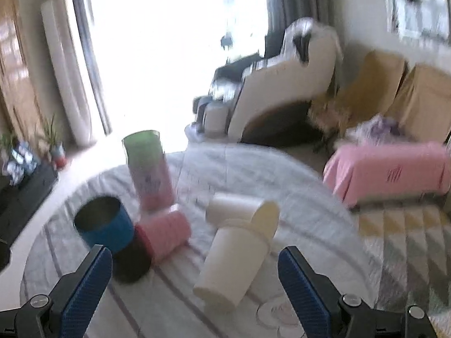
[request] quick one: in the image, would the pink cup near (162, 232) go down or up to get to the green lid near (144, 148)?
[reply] up
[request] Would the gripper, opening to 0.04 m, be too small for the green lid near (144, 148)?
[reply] Yes
